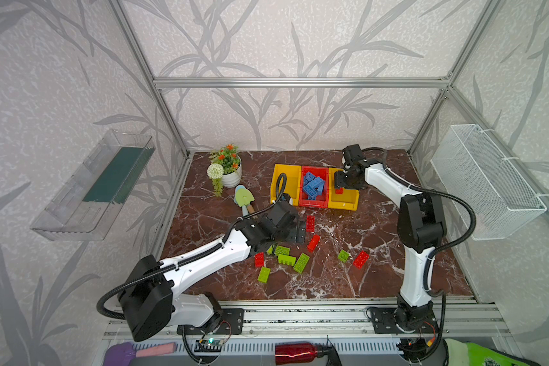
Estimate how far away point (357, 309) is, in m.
0.79
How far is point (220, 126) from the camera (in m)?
1.16
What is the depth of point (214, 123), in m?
1.14
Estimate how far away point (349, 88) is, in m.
1.02
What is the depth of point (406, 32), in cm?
84.4
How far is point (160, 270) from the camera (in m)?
0.42
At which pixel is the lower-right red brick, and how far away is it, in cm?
(361, 259), 86.0 cm
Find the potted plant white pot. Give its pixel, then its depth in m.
(225, 169), 0.985 m
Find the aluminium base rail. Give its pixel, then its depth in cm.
(272, 318), 76.6 cm
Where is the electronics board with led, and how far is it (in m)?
(212, 343), 0.715 m
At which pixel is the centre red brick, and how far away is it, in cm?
(313, 243), 89.3 cm
